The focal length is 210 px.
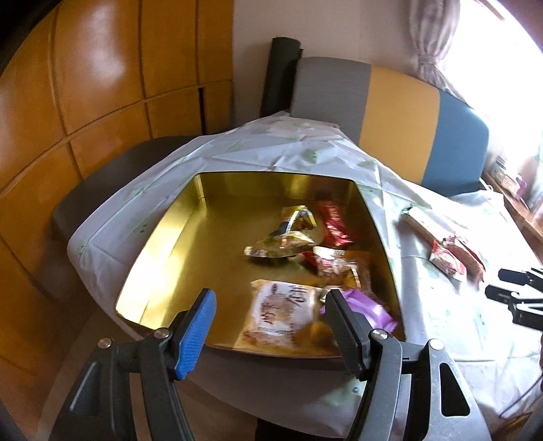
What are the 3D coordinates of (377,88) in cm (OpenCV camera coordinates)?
(51.1, -70.0, 69.8)

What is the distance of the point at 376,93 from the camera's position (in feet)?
2.343

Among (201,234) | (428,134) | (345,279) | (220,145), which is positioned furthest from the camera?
(428,134)

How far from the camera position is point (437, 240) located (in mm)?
275

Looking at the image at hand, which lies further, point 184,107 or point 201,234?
point 184,107

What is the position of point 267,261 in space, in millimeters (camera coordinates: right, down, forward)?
(-2, 31, 267)

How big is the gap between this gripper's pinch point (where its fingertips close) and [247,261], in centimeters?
13.9

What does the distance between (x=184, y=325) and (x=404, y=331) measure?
173 mm

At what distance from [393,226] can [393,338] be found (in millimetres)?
307

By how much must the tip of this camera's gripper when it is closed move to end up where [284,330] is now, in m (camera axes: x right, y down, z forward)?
(0.013, 0.048, 0.040)

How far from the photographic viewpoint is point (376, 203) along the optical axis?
1.182ft

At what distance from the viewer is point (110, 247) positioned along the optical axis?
10.71 inches

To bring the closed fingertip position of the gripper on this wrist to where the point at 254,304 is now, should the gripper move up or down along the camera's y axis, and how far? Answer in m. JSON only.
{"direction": "down", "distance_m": 0.028}

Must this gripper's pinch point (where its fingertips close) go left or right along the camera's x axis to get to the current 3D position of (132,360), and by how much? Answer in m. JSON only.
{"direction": "left", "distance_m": 0.054}

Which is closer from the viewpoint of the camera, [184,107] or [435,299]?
[435,299]

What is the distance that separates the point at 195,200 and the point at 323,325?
0.288 metres

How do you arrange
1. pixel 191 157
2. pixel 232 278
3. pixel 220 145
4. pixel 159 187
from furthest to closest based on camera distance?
1. pixel 220 145
2. pixel 191 157
3. pixel 159 187
4. pixel 232 278

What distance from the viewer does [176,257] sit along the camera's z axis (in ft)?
0.875

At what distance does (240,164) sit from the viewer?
1.483 ft

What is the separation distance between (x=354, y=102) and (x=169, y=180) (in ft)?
2.924

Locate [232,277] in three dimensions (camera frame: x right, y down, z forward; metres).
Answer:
(-0.045, 0.050, 0.248)

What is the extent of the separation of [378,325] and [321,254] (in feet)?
0.360

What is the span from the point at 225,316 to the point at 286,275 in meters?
0.088

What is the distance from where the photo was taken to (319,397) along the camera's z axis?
0.489ft

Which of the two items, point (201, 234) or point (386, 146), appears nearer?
point (201, 234)

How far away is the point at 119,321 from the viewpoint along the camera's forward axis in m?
0.206

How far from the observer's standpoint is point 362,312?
14.8 centimetres
